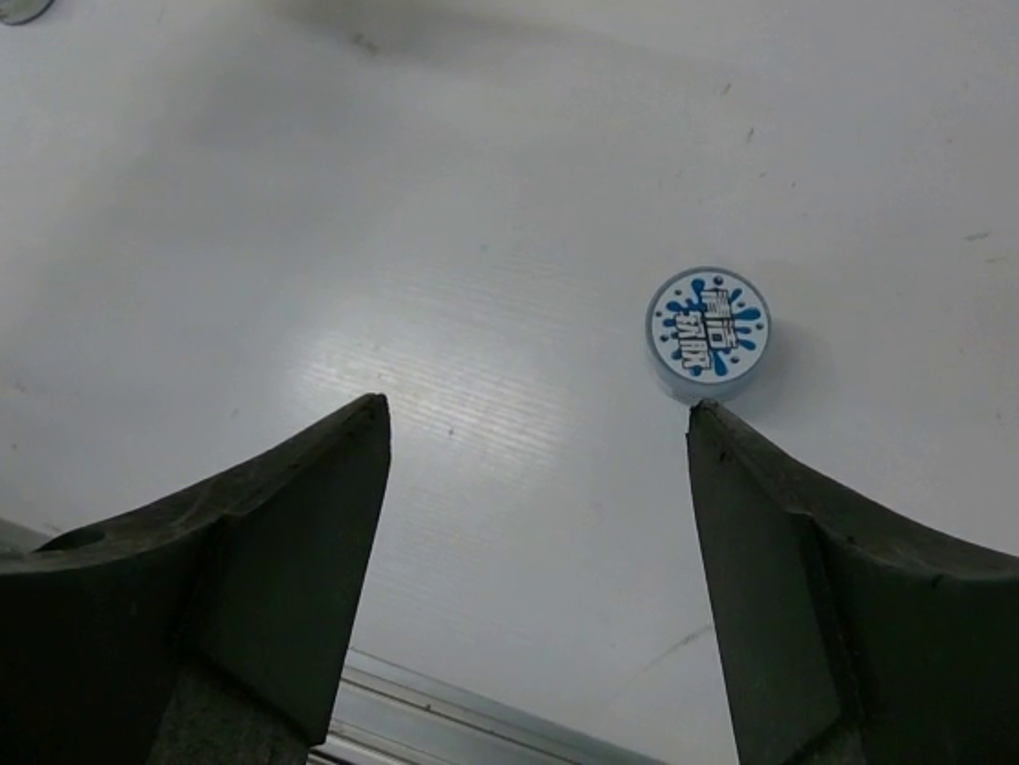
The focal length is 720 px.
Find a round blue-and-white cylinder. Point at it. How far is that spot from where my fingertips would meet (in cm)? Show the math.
Where the fingertips would meet: pixel (536, 412), depth ≈ 14.9 cm
Round blue-and-white cylinder: pixel (708, 323), depth ≈ 36.5 cm
Forward = object depth - fingertip depth = 36.5 - 14.9 = 21.6 cm
Right of the fingertips ≈ 7.9 cm
Down from the fingertips ≈ -1.7 cm
Distance = sqrt(forward^2 + right^2 + down^2) = sqrt(21.6^2 + 7.9^2 + (-1.7)^2) = 23.1 cm
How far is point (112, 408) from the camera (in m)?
0.478
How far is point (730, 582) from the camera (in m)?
0.110
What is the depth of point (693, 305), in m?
0.368
